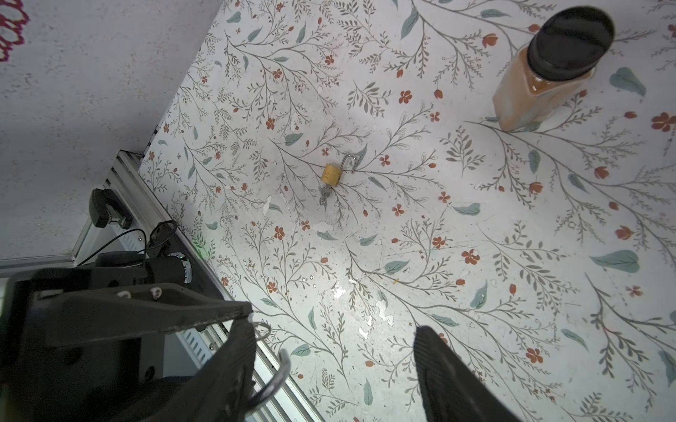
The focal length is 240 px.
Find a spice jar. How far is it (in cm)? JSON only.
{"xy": [550, 68], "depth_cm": 16.8}
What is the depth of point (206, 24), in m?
0.504
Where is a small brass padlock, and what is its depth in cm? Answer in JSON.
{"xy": [332, 173], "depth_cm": 32.1}
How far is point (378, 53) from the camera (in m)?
0.319
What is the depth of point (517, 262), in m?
0.249
